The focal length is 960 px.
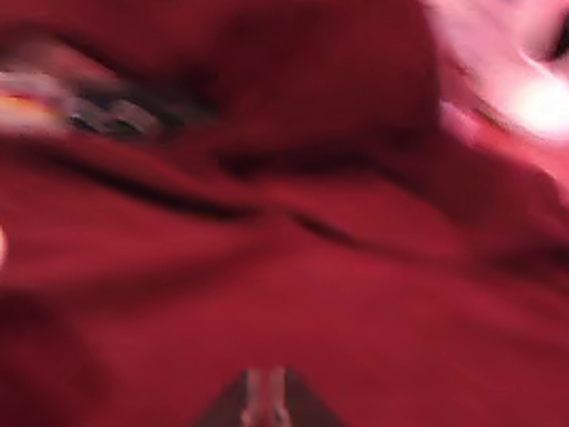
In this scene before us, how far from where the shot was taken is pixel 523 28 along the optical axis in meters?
0.757

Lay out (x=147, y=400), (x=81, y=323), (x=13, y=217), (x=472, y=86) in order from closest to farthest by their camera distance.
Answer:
(x=147, y=400)
(x=81, y=323)
(x=13, y=217)
(x=472, y=86)

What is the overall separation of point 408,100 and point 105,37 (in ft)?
0.596

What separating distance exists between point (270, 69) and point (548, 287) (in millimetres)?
198

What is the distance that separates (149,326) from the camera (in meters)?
0.424

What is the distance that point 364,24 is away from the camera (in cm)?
54.8

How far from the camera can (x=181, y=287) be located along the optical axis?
1.485 feet

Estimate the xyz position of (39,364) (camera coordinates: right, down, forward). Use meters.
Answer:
(-0.099, 0.061, 0.383)

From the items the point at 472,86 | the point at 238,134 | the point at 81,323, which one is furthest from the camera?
the point at 472,86

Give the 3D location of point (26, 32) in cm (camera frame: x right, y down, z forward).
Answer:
(-13.3, -9.3, 48.4)

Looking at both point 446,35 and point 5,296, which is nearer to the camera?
point 5,296

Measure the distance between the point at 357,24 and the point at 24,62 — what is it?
18.8cm

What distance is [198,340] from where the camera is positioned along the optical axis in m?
0.425

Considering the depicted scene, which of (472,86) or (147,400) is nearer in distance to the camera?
(147,400)

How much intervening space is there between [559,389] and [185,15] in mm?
266

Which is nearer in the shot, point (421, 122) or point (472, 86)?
point (421, 122)

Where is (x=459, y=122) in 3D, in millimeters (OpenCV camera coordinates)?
(108, -56, 597)

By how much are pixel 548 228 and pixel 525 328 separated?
0.074 meters

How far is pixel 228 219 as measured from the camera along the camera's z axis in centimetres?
51.9

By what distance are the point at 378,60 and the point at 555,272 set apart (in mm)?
157

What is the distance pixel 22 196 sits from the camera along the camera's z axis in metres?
0.482

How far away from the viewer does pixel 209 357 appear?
416 mm

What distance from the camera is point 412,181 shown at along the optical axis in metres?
0.587
